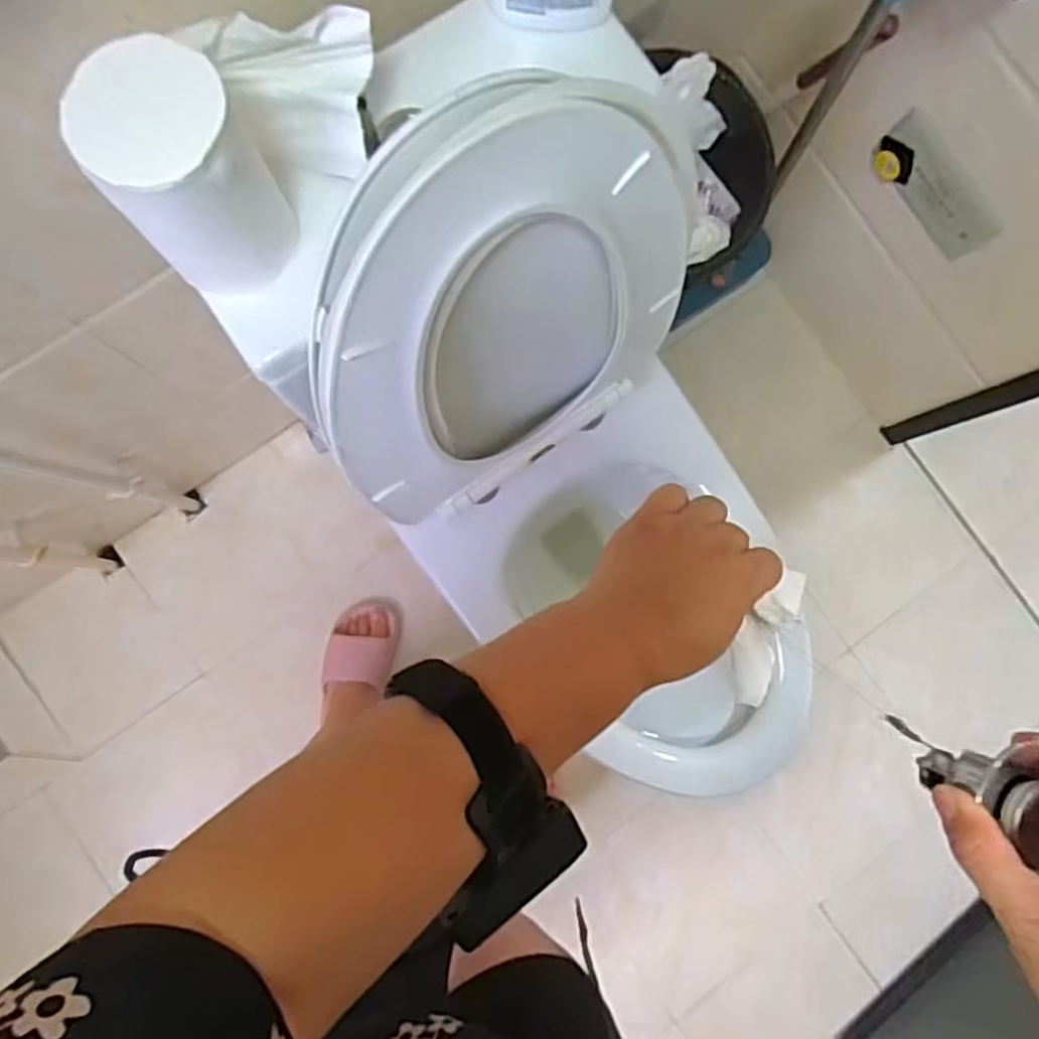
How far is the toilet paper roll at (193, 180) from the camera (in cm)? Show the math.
Edges: (109, 42), (242, 292)
True span ≈ 16.5 cm
Span in the image = √((242 - 109)² + (292 - 42)²) = 283 px
Focal length ≈ 740 px
Depth = focal length · true span / span in the image = 740 · 16.5 / 283 = 43.1 cm
